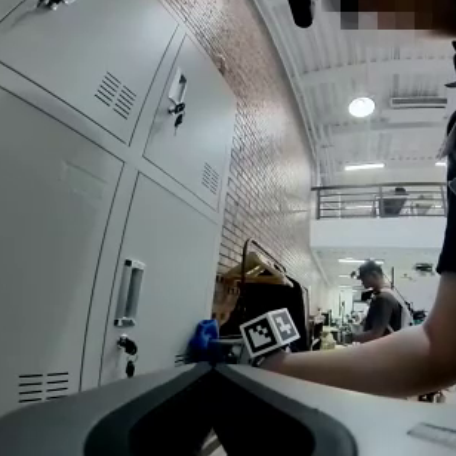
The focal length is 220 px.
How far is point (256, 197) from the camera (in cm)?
219.6
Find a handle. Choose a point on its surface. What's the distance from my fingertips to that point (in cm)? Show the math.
Where the fingertips would meet: pixel (226, 361), depth ≈ 11.0 cm
Handle: pixel (132, 270), depth ≈ 34.4 cm
Ahead = object depth - fingertip depth = 34.4 - 11.0 = 23.4 cm
Right of the fingertips ≈ -13.4 cm
Down from the fingertips ≈ -3.5 cm
Straight-line distance = √(ahead² + right² + down²) = √(23.4² + (-13.4)² + (-3.5)²) = 27.2 cm
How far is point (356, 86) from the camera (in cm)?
340.9
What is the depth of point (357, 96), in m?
3.58
